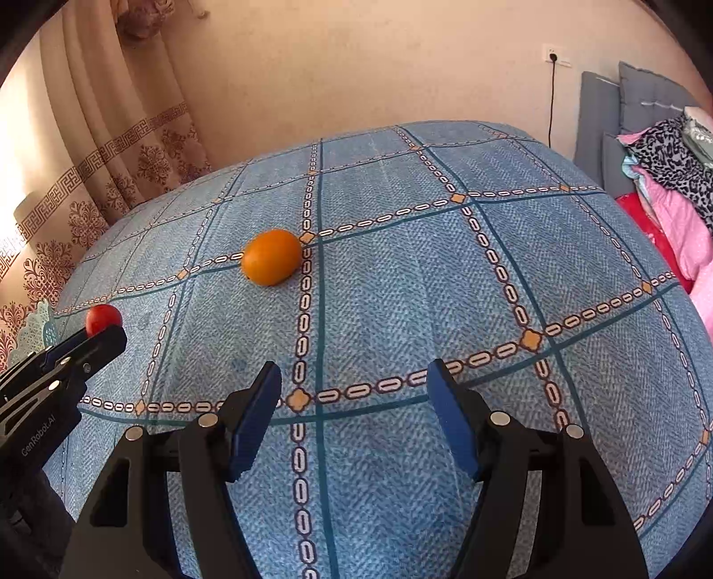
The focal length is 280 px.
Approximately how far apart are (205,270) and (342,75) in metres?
0.918

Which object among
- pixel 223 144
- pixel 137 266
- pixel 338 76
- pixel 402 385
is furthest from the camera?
pixel 223 144

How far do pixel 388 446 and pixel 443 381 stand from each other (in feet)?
0.137

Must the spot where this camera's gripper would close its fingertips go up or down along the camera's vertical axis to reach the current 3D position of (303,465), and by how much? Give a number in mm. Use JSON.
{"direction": "down", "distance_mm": 44}

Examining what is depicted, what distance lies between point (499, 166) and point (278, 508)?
0.319m

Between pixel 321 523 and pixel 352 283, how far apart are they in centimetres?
13.9

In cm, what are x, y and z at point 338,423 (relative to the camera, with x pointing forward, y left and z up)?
(12.1, 0.7, -6.2)

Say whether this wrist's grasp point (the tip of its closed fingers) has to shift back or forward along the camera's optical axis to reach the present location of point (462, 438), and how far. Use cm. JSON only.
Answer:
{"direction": "back", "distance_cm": 5.6}

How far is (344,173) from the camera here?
0.914 feet

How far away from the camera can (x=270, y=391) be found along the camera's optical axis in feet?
0.334

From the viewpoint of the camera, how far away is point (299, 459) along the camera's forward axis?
0.112 meters

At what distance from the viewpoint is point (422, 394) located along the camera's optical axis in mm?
122

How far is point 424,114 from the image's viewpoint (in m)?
0.858

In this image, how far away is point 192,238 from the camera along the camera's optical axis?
0.837 ft

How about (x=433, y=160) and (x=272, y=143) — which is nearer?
(x=433, y=160)

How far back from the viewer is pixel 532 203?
0.188 metres

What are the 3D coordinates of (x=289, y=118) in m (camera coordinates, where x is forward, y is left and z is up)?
(0.845, 0.238, 0.649)

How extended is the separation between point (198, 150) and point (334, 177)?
36.22 inches

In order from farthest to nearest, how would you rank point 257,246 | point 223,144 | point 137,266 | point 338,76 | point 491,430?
point 223,144
point 338,76
point 137,266
point 257,246
point 491,430

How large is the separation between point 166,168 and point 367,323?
805mm

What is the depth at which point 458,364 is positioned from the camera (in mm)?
126

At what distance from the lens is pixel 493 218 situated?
7.20 inches

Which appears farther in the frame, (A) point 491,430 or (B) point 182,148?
(B) point 182,148

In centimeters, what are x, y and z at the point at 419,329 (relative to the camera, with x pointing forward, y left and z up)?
(14.3, -3.5, -1.9)

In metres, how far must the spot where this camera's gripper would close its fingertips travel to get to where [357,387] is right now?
0.010

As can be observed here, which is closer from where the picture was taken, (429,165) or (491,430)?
(491,430)

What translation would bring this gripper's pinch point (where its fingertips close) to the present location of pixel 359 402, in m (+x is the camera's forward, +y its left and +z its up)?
(-0.003, -0.002, -0.016)
